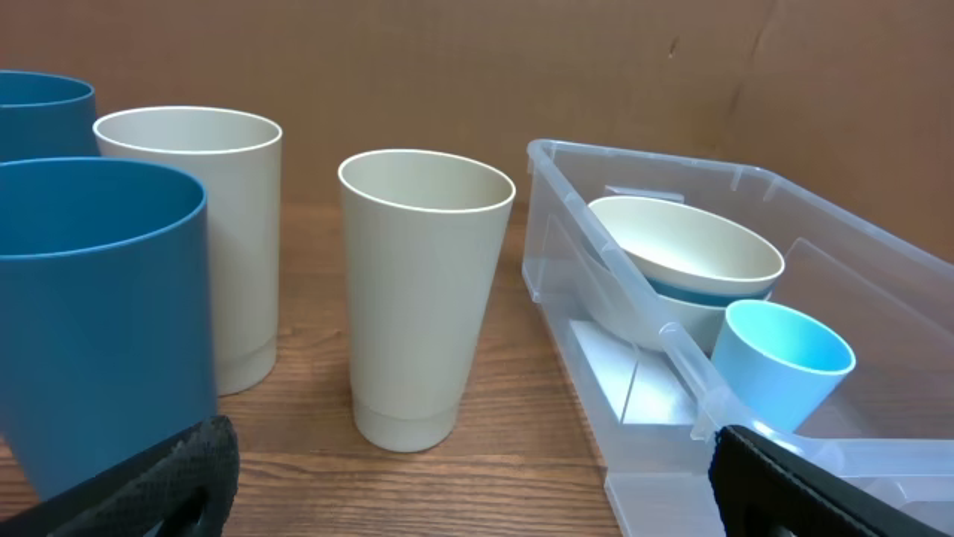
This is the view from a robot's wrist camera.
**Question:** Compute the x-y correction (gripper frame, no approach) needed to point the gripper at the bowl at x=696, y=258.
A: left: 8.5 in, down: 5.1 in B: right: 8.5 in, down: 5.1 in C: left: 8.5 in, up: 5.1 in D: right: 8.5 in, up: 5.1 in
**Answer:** B: right: 8.5 in, down: 5.1 in

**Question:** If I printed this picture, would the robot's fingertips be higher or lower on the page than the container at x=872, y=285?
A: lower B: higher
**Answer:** A: lower

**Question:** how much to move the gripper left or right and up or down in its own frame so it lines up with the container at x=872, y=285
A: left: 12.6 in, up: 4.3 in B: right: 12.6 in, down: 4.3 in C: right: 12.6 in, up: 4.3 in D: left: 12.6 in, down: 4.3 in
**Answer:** B: right: 12.6 in, down: 4.3 in

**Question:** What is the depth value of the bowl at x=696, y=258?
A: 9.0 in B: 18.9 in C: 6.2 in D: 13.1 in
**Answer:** B: 18.9 in

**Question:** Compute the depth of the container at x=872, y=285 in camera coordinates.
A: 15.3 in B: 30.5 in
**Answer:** A: 15.3 in

